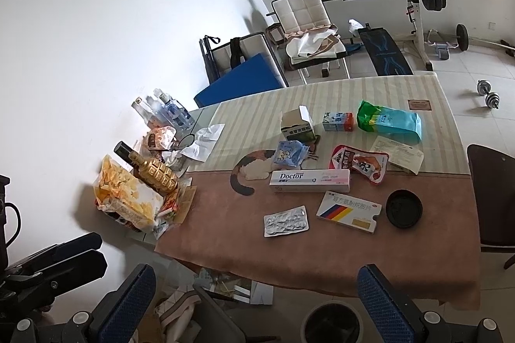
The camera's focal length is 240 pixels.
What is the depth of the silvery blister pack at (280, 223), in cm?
60.5
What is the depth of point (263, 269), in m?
0.55
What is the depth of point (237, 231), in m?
0.64
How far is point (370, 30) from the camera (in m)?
1.75
